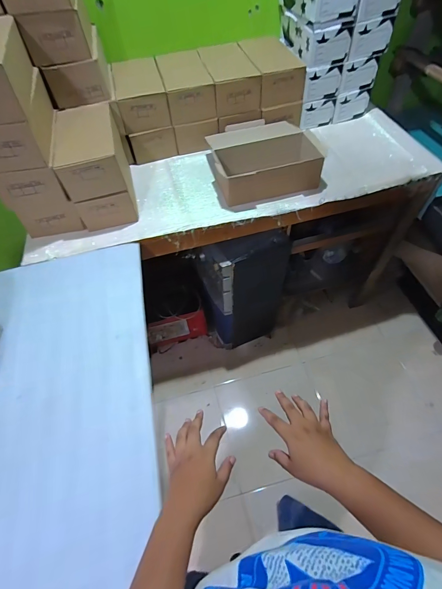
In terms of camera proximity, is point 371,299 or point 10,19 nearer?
point 10,19

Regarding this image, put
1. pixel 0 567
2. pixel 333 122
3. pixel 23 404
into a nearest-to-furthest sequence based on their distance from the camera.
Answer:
pixel 0 567
pixel 23 404
pixel 333 122

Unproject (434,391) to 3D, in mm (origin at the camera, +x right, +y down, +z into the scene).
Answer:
(900, 409, 1307)

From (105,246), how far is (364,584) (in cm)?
79.9

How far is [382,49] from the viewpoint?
0.931 metres

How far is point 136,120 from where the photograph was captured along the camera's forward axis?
3.033 ft

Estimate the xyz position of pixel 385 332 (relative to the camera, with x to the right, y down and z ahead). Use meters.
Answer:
(0.769, 0.177, 1.454)

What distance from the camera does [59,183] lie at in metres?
0.735

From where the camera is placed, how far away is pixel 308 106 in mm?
1022

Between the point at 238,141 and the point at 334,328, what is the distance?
1.028 metres

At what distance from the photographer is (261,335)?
1.386 metres

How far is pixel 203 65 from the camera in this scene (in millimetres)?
943

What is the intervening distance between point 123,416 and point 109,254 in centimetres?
41.7

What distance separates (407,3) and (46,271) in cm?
150.7

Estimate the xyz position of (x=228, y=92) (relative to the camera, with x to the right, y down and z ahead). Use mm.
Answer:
(23, -600, 920)

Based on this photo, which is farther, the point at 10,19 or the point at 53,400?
the point at 10,19

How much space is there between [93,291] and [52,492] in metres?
0.395

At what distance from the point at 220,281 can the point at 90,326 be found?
454mm

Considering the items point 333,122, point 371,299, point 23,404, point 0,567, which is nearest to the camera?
point 0,567

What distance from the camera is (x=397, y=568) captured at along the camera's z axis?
0.685 ft

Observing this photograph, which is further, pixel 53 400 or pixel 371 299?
pixel 371 299

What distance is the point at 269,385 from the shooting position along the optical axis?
4.452ft

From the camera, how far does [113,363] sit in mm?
617
